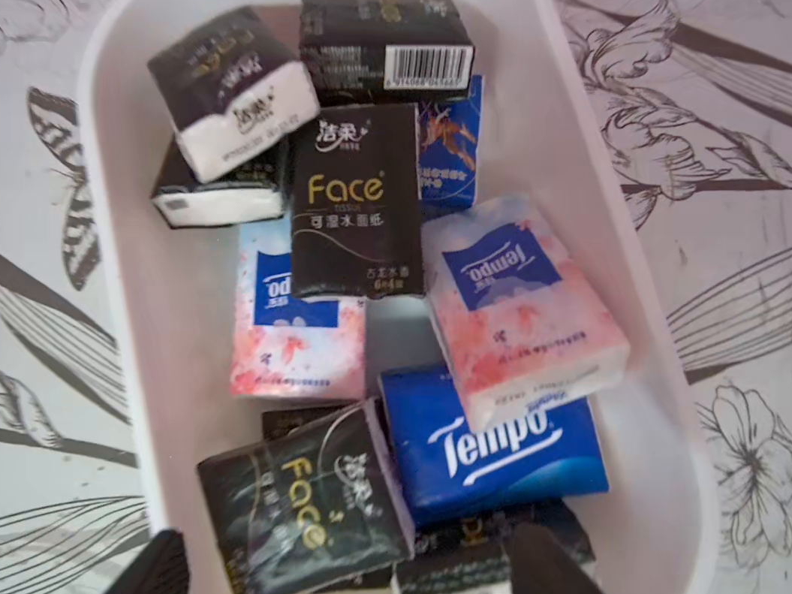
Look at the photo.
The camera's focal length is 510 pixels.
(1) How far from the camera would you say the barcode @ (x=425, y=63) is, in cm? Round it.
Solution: Looks like 18cm.
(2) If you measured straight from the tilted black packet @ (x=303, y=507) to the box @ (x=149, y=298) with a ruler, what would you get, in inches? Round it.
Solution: Close to 3in.
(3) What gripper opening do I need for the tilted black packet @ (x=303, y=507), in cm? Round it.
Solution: 6cm, roughly.
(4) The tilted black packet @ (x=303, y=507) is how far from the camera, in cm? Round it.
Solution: It's roughly 17cm from the lens.
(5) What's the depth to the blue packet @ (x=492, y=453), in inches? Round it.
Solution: The camera is 7in from the blue packet @ (x=492, y=453).
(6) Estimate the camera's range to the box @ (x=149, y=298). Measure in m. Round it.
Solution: About 0.18m.
